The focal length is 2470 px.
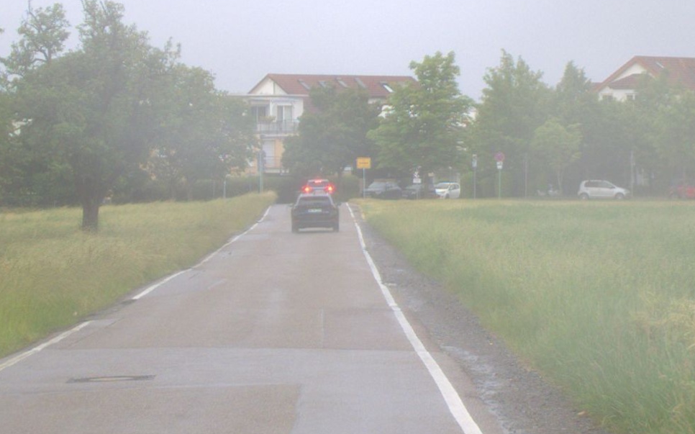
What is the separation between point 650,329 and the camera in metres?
18.4

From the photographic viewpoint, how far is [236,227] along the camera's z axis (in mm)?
72692

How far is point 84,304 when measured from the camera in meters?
35.0

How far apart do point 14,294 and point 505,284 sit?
29.4ft

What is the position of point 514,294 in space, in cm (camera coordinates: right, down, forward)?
(219, 101, 3230)

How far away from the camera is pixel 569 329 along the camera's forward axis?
75.9 ft

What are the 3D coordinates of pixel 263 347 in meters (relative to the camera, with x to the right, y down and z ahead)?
(-0.85, 1.33, 25.11)

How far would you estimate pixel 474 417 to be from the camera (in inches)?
671

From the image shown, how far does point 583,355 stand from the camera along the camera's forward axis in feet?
68.6

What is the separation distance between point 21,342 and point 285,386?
8471mm

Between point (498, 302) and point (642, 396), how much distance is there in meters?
16.8

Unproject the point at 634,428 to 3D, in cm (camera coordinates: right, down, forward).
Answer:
(184, 134, 1578)

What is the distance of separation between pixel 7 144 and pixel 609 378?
5679cm

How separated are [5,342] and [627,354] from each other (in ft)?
35.8

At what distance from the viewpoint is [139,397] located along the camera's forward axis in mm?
19491

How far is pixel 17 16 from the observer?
69.4 metres

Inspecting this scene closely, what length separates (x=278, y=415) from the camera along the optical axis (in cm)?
1765
